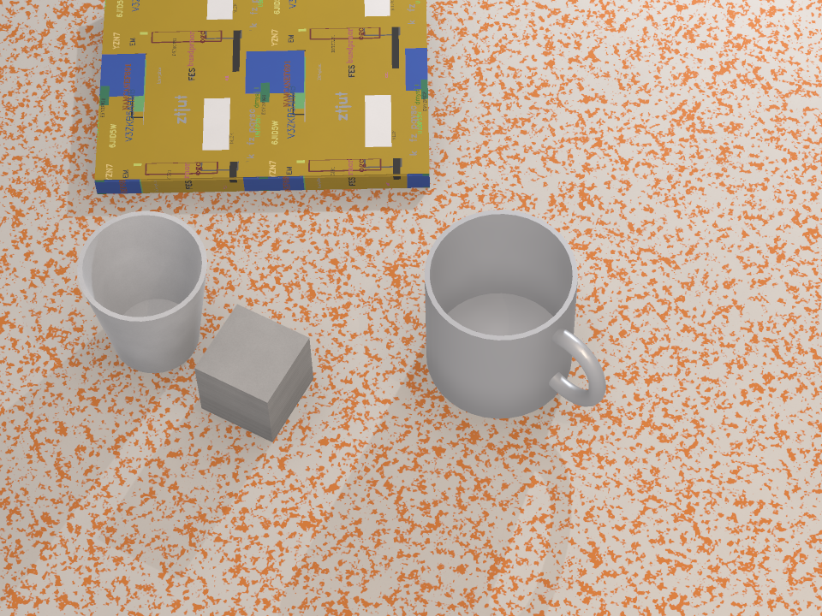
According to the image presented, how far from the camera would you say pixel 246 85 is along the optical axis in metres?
1.680

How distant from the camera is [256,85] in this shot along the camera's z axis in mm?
1680

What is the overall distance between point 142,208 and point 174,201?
20 millimetres

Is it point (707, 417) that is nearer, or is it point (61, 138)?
point (707, 417)

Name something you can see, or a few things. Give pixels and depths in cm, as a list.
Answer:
- mug [504,297]: 160.9 cm
- block [254,372]: 153.3 cm

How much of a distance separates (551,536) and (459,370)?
110 mm

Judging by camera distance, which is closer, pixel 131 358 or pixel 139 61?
pixel 131 358

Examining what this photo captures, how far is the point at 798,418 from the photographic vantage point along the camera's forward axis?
1.567 metres

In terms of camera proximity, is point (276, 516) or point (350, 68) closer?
point (276, 516)

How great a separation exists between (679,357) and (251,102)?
0.319m

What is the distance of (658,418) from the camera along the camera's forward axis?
1.569 metres

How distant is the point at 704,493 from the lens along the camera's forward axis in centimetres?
154.3

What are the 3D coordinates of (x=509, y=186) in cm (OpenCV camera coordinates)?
(6.2, -7.7, 165.6)

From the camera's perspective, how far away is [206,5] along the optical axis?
5.622ft

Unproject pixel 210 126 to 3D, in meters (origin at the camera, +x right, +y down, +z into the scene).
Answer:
(-0.127, -0.115, 1.665)

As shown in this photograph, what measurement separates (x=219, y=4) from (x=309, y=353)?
281 millimetres

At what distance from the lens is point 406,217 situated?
64.75 inches

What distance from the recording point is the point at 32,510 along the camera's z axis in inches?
60.82
